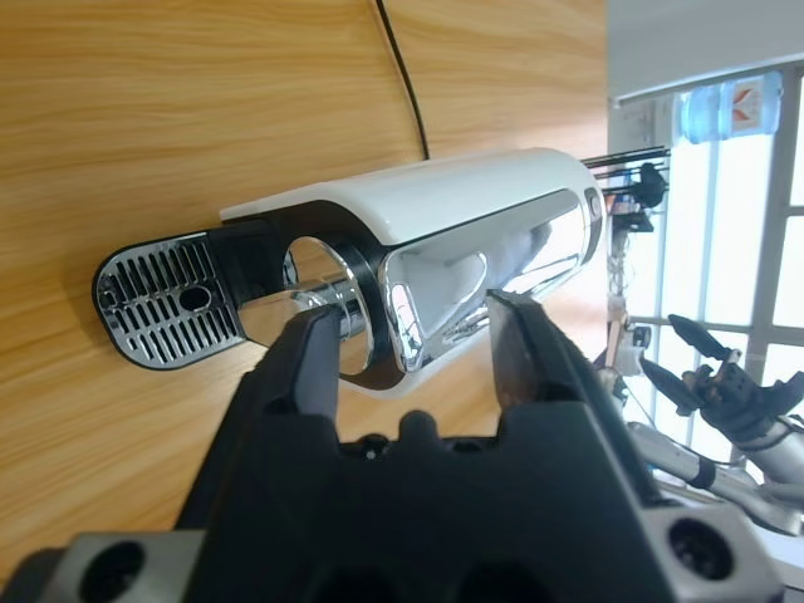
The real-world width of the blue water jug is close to 24 cm.
